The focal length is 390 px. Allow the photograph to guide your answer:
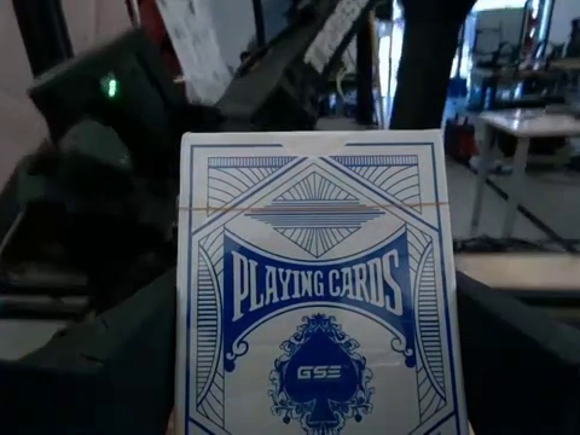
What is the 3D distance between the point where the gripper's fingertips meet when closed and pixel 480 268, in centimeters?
52.8

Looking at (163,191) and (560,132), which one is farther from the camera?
(560,132)

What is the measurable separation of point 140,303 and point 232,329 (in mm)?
21

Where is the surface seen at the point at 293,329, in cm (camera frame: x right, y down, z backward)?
(0.1, 2.5, -8.9)

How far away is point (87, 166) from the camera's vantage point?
162 mm

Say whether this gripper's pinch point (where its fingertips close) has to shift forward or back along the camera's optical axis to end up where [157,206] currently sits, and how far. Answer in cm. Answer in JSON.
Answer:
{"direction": "forward", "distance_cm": 8.4}

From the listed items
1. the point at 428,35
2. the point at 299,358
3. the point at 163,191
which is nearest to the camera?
the point at 299,358

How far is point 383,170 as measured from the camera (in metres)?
0.101

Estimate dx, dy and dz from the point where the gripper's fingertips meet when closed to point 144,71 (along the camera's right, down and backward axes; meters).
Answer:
(-0.091, -0.104, -0.116)

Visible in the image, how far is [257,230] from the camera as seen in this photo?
96mm

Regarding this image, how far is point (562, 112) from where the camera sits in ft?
7.824

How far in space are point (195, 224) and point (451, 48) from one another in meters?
0.359

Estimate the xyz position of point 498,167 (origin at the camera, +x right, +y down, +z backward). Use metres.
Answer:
(1.817, -0.438, -3.490)

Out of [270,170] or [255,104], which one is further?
[255,104]

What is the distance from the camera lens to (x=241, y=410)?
8.5 cm

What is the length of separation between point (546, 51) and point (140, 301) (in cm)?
475.1

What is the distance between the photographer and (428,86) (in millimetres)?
373

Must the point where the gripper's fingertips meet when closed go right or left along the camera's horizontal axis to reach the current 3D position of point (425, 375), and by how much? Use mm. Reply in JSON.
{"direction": "right", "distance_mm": 25}

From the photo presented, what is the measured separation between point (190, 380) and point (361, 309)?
0.042 metres

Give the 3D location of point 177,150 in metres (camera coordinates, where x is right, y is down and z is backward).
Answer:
(-0.071, -0.042, -0.244)

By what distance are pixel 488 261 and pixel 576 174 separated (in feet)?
12.137

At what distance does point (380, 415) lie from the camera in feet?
0.287

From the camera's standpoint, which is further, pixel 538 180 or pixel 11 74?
pixel 538 180

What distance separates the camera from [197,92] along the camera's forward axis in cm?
216.9

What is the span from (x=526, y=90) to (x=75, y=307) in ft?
13.839

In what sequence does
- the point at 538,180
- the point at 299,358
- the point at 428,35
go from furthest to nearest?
the point at 538,180
the point at 428,35
the point at 299,358

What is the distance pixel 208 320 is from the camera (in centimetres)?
8.8
